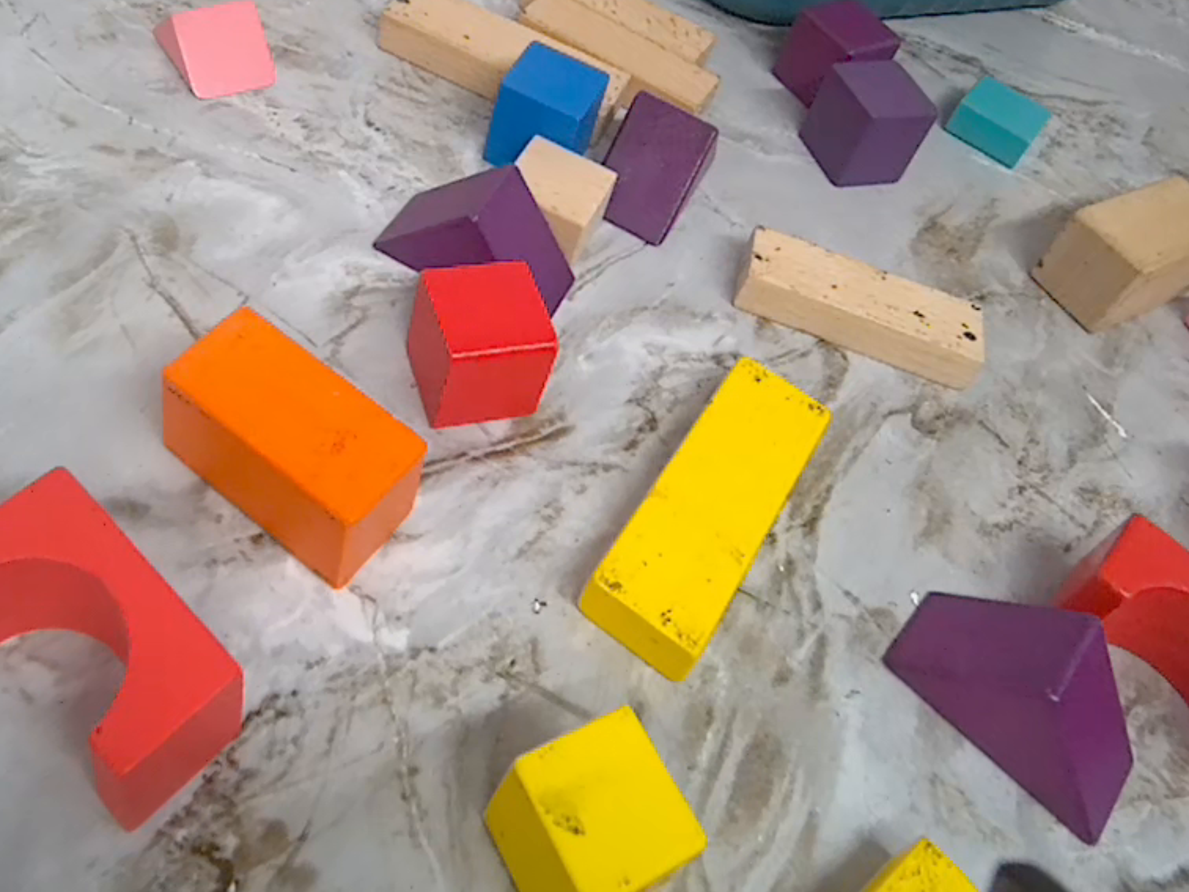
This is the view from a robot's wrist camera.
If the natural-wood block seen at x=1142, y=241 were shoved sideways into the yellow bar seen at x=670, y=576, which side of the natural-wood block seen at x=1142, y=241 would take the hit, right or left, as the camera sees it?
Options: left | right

left

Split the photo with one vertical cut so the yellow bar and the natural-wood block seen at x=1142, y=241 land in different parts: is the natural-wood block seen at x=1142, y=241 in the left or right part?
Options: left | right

right

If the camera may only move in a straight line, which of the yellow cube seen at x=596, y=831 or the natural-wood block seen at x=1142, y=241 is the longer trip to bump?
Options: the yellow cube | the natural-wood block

the natural-wood block

